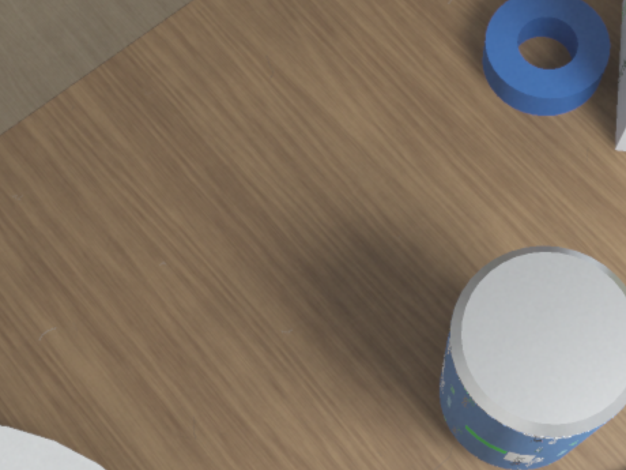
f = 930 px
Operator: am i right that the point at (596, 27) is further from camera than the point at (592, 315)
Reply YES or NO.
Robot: YES
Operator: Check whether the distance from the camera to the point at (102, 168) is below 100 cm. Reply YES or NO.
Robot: YES
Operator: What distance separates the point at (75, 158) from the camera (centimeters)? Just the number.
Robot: 50.7
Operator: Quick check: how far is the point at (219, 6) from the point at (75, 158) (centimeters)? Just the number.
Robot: 11.7
